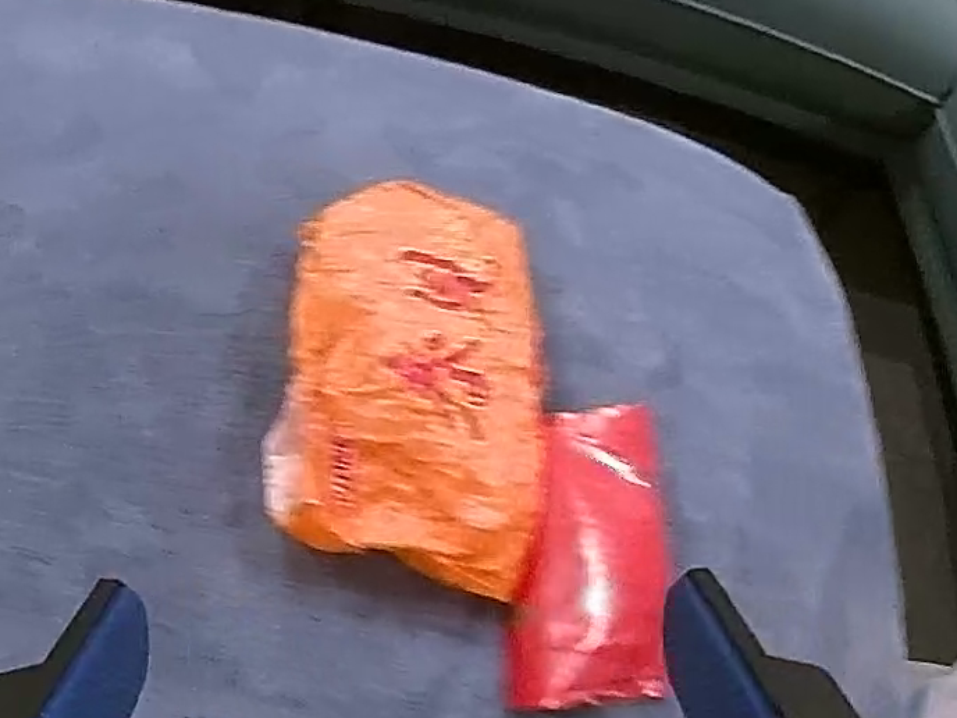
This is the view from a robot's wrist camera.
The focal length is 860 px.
### the orange plastic bag at [408, 433], width
(in centimetres) No need to be exact.
8

### Please report the distance between the lens and the orange plastic bag at [408, 433]. (in centimetres) No need to be exact.
25

